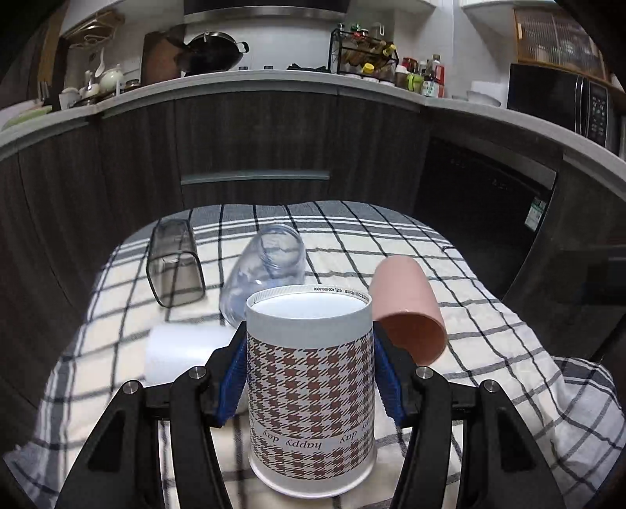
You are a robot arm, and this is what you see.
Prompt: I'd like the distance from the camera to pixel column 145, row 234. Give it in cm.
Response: Depth: 35.1 cm.

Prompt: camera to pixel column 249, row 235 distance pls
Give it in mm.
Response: I'd say 367 mm.

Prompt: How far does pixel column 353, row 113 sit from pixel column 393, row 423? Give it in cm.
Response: 93.8 cm or so.

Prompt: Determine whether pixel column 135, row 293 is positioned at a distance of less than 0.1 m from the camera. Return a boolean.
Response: False

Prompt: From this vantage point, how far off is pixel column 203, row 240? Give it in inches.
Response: About 13.7 in.

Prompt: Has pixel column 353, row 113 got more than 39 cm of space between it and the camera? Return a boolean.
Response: True

